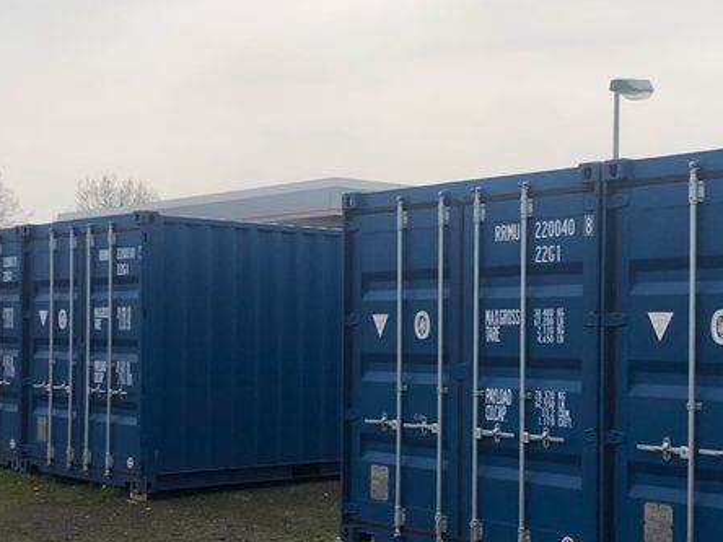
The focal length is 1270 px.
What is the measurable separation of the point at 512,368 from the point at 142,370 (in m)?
5.37

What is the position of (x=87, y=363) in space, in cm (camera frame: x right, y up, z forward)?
(-303, -103, 1407)

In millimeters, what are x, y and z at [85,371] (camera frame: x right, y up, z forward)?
(-3059, -1122, 14091)

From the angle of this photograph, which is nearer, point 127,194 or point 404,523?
point 404,523

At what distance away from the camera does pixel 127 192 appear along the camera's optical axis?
68254mm

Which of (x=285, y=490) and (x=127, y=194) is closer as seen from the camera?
(x=285, y=490)

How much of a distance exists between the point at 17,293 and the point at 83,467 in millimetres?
2512

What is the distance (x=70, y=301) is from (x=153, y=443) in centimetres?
221

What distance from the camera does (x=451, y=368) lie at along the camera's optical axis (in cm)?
933

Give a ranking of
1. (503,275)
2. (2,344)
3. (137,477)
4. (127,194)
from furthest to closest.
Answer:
(127,194) → (2,344) → (137,477) → (503,275)

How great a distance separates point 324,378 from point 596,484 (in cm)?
664

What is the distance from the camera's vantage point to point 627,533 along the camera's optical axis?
8053 millimetres

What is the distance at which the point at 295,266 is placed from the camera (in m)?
14.4

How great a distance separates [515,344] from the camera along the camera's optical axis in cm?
891

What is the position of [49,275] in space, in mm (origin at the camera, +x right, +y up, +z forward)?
(-3609, -62, 14782)

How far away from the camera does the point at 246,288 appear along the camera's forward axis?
14.0m

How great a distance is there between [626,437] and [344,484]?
2924 millimetres

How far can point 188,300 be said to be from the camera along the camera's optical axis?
1357cm

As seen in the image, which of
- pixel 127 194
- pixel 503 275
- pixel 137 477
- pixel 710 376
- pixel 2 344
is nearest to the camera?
pixel 710 376

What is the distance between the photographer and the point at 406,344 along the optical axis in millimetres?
9718

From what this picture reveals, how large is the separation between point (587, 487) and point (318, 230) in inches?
276

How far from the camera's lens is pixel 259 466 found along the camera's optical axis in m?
14.0

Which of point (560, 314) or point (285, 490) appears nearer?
point (560, 314)
